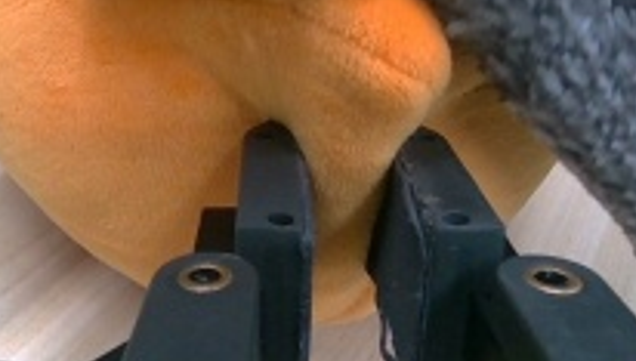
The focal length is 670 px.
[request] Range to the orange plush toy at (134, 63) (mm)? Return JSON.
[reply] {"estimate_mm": 96}
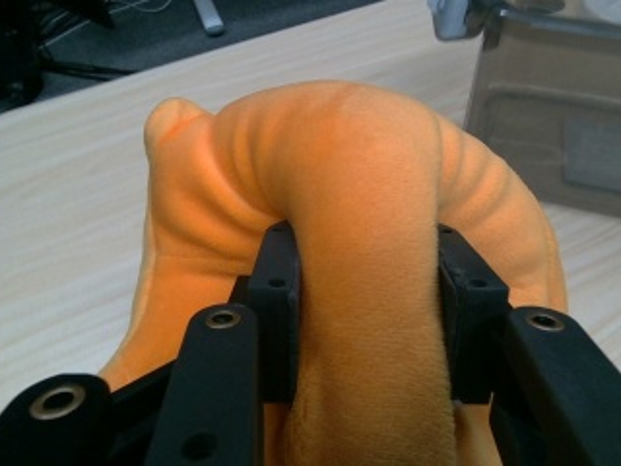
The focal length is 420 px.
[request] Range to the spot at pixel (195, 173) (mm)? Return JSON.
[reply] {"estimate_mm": 119}
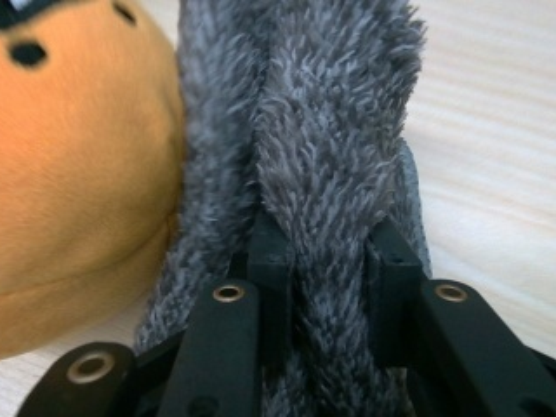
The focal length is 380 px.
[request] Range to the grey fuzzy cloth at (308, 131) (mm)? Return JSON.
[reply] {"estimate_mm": 79}
